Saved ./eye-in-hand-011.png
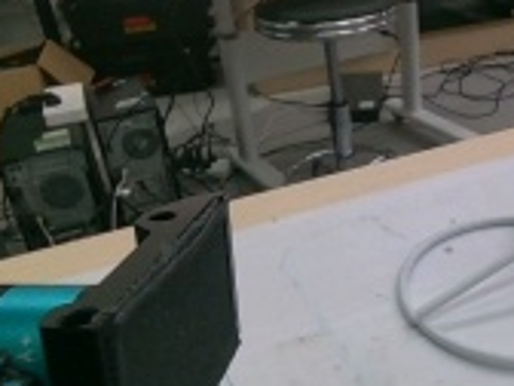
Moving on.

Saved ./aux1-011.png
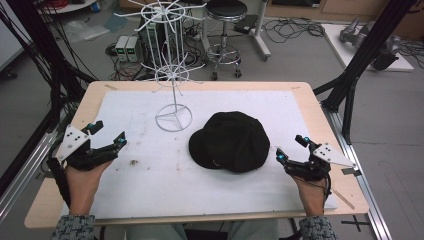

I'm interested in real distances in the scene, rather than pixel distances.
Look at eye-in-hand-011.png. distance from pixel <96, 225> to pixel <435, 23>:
1.9 meters.
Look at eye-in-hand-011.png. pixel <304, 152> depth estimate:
2.2 meters.
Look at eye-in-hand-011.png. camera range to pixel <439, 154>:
0.5 meters.
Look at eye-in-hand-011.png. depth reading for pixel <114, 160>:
1.8 meters.
